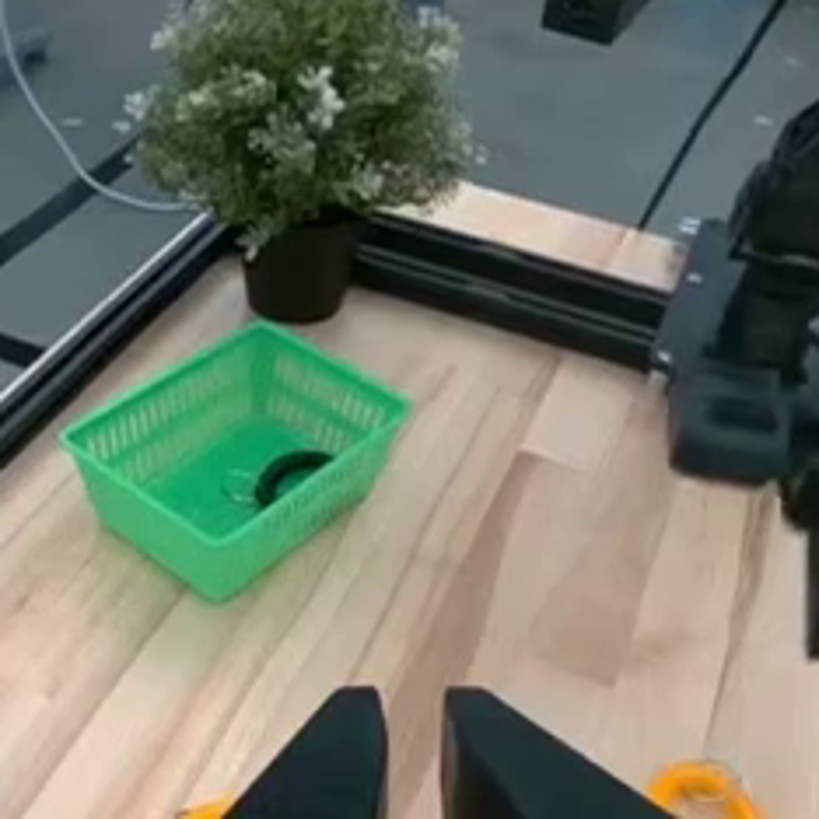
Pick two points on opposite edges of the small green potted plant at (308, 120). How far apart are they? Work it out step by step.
Real size ≈ 15.7 cm
Edges: (188, 4), (394, 204)
Apparent size = √((394 − 188)² + (204 − 4)²) = 287 px
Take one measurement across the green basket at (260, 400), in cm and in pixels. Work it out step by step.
Real size ≈ 11.9 cm
Edges: (181, 365), (311, 535)
Apparent size = √((311 − 181)² + (535 − 365)²) = 214 px
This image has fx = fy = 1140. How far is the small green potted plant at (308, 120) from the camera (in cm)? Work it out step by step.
Distance from the camera = focal length × real size / apparent size = 1140 × 15.7 / 287 = 62.4 cm
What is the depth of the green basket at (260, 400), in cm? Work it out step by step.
Distance from the camera = focal length × real size / apparent size = 1140 × 11.9 / 214 = 63.4 cm
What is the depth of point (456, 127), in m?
0.660
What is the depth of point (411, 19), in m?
0.651
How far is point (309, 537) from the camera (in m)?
0.602
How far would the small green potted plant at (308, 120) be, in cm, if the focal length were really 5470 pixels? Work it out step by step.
Distance from the camera = focal length × real size / apparent size = 5470 × 15.7 / 287 = 299.2 cm
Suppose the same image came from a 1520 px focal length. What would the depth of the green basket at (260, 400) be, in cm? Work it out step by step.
Distance from the camera = focal length × real size / apparent size = 1520 × 11.9 / 214 = 84.5 cm
